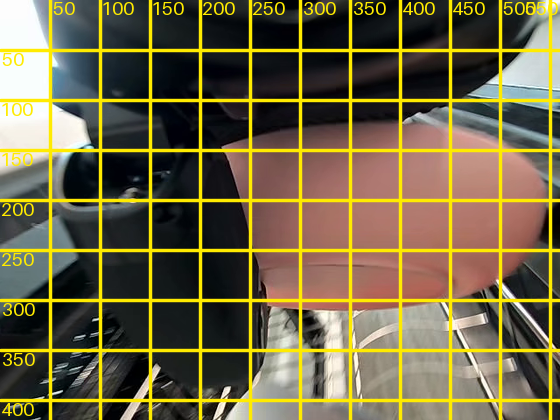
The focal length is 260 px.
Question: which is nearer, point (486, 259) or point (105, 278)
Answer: Point (105, 278) is the nearer one.

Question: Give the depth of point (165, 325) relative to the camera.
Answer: Approximately 2.3 inches.

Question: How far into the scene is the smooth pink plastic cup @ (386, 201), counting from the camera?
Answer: About 4.0 inches.

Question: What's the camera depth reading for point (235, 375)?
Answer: Estimated at 2.8 inches.

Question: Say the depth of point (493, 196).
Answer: 4.0 inches from the camera.

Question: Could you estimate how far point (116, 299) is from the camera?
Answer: About 2.1 inches from the camera.

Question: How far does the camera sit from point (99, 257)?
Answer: Somewhere near 1.9 inches.

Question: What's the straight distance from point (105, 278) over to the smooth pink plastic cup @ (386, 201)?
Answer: Roughly 3.5 inches in a straight line.

